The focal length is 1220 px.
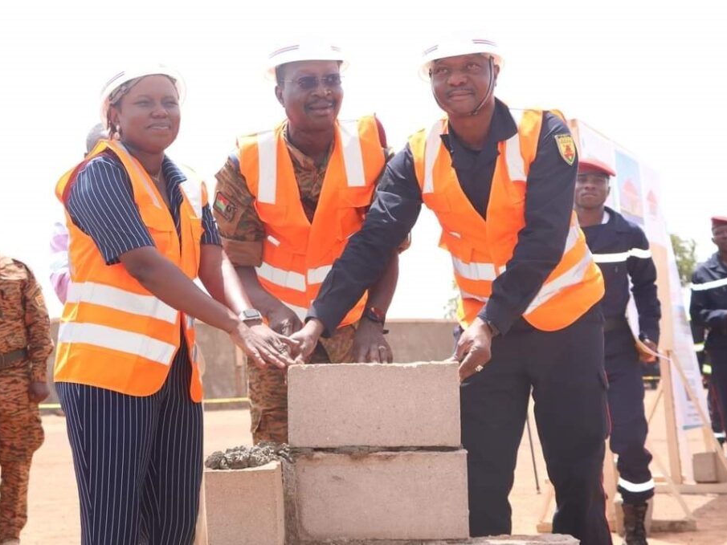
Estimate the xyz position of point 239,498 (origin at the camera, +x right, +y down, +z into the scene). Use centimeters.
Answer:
(-39, 71, 385)

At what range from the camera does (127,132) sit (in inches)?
168

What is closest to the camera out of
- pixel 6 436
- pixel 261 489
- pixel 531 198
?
pixel 261 489

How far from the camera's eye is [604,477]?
8.53 metres

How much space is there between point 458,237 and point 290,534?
4.69 ft

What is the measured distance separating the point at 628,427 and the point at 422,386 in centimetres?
371

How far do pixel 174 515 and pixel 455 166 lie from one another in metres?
1.70

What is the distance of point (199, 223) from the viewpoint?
444cm

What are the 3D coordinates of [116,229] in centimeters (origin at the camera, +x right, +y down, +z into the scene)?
(-80, -14, 397)

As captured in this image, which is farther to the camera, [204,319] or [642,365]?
[642,365]

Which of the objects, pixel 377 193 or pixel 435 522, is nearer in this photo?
pixel 435 522

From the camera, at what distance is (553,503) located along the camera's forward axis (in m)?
9.19

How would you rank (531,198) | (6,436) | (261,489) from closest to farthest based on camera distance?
(261,489) → (531,198) → (6,436)

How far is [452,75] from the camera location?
4.67 m

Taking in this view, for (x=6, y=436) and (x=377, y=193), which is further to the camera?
(x=6, y=436)

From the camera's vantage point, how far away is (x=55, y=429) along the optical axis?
1884 centimetres

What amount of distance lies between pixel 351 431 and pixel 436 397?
31 cm

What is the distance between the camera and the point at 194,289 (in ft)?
13.3

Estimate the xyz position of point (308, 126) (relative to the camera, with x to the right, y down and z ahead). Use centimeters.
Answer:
(-23, -61, 510)

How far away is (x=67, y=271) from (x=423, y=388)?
3002mm

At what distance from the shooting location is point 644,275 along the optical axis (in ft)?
25.7

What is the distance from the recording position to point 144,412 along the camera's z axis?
13.3 ft

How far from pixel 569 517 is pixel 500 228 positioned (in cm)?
118
